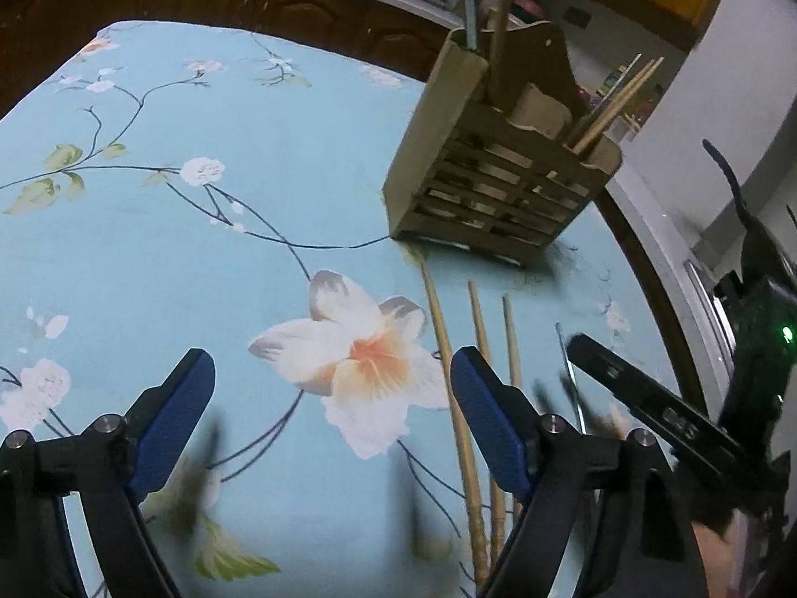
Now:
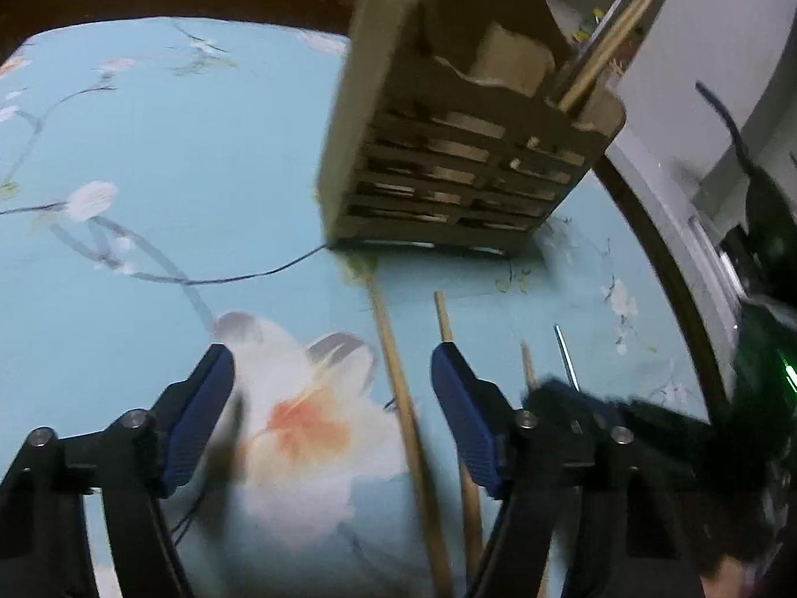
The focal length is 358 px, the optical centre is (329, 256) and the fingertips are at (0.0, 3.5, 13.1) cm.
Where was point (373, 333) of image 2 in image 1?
[425, 302]
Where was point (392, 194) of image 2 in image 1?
[447, 200]
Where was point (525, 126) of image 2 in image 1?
[547, 161]
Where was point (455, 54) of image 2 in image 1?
[500, 103]
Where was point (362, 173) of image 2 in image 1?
[431, 181]
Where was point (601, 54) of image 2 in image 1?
[610, 111]
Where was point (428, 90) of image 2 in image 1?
[484, 128]
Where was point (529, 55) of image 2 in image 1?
[553, 109]
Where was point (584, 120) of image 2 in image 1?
[591, 161]
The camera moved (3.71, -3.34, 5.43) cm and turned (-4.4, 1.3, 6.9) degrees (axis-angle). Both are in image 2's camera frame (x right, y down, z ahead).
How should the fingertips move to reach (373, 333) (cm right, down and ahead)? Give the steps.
Match in image 1: (425, 302)
Lens distortion: small
Without the rotation = (425, 302) rotated by (4.4, -1.3, -6.9) degrees = (419, 263)
Shift in y = 263 − 333 = -70 px
Pixels from centre = 263 − 256 = 7 px
Depth = (focal length × move down − pixels from centre × move ahead) / shift = (358 × (-3.34) − 7 × 5.43) / (-70) = (-1195.72 − 38.01) / (-70) = -1233.73 / (-70) = 17.6 cm
Right of the camera = (x − centre x) × depth / focal length = (373 − 329) × 17.6 / 358 = 2.2 cm
Down from the camera = (y − centre y) × depth / focal length = (333 − 256) × 17.6 / 358 = 3.8 cm
From the fingertips = (right, down, depth) − fingertips = (2.2, 3.8, 17.6) − (0.0, 3.5, 13.1) = (2.2, 0.3, 4.5) cm
Between the fingers? no
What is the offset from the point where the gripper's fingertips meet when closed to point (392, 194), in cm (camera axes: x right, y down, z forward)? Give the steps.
Match in image 1: (447, 200)
Lens distortion: too large to triangulate
Depth ≈ 17.3 cm
Right of the camera = (x − centre x) × depth / focal length = (392 − 329) × 17.3 / 358 = 3.0 cm
Down from the camera = (y − centre y) × depth / focal length = (194 − 256) × 17.3 / 358 = -3.0 cm
From the fingertips = (right, down, depth) − fingertips = (3.0, -3.0, 17.3) − (0.0, 3.5, 13.1) = (3.0, -6.5, 4.2) cm
Between the fingers? no
